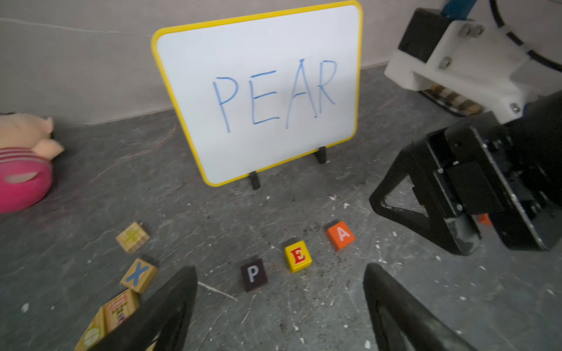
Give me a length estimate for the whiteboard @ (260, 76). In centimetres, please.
approximately 29.8 cm
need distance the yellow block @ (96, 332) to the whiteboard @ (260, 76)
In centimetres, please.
approximately 35.4 cm
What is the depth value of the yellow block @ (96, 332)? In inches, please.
approximately 8.8 in
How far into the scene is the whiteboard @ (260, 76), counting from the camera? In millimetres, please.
approximately 286 mm
